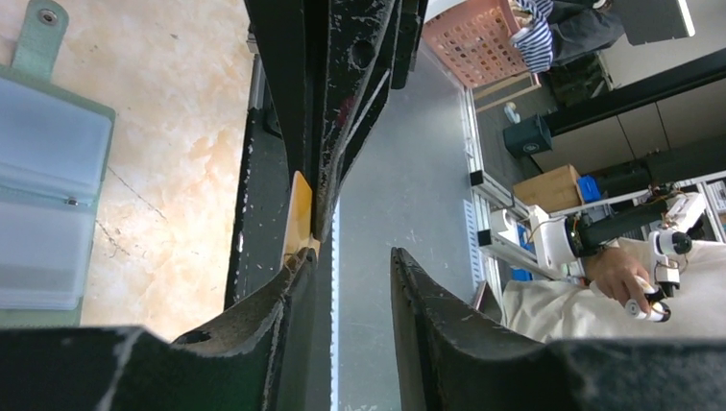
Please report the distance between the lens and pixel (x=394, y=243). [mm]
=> 558 mm
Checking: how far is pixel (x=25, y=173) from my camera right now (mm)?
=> 251 mm
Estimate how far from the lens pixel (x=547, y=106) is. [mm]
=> 5195 mm
